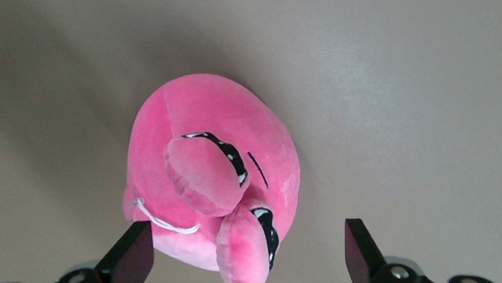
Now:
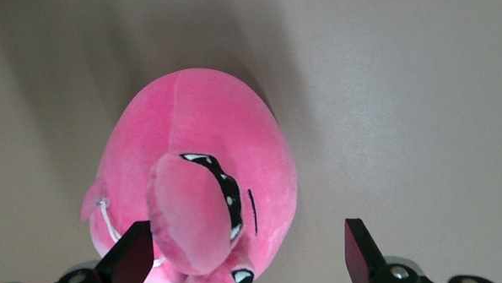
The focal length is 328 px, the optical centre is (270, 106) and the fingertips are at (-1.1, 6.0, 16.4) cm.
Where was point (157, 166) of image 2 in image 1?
[167, 149]
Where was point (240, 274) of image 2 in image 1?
[258, 212]
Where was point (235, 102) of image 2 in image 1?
[216, 90]
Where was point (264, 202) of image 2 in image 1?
[265, 159]
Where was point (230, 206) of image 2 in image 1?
[232, 160]
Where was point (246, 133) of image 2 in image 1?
[232, 110]
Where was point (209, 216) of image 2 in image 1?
[216, 166]
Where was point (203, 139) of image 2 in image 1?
[198, 124]
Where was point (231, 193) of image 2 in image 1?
[231, 152]
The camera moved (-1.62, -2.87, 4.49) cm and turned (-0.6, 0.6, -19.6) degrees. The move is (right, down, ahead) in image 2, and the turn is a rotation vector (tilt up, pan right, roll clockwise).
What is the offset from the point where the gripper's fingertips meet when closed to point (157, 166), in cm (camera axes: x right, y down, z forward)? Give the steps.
In image 1: (167, 149)
Lens distortion: small
Corrected for the turn = (167, 149) rotated by (0.6, -0.6, 19.6) degrees = (155, 108)
Disparity in y = 108 - 166 = -58 px
Pixels from centre = 108 - 106 = 2 px
Depth = (focal length × move down - pixels from centre × move ahead) / disparity = (328 × (-2.87) - 2 × 4.49) / (-58) = (-941.36 - 8.98) / (-58) = -950.34 / (-58) = 16.4 cm
Right of the camera = (x - centre x) × depth / focal length = (157 - 270) × 16.4 / 328 = -5.6 cm
Down from the camera = (y - centre y) × depth / focal length = (166 - 106) × 16.4 / 328 = 3.0 cm
From the fingertips = (right, down, depth) - fingertips = (-5.6, 3.0, 16.4) - (-1.1, 6.0, 16.4) = (-4.5, -3.0, 0.0) cm
Would closing now pinch that exact spot? no
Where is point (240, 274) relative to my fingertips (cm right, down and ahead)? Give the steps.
In image 1: (258, 212)
Lens distortion: small
Corrected for the turn = (258, 212) rotated by (0.6, -0.6, 19.6) degrees = (220, 198)
Disparity in y = 198 - 274 = -76 px
Pixels from centre = 198 - 106 = 92 px
Depth = (focal length × move down - pixels from centre × move ahead) / disparity = (328 × (-2.87) - 92 × 4.49) / (-76) = (-941.36 - 413.08) / (-76) = -1354.44 / (-76) = 17.8 cm
Right of the camera ≈ -1.7 cm
Down from the camera ≈ 9.3 cm
From the fingertips = (right, down, depth) - fingertips = (-1.7, 9.3, 17.8) - (-1.1, 6.0, 16.4) = (-0.6, 3.3, 1.4) cm
Would closing now pinch that exact spot? no
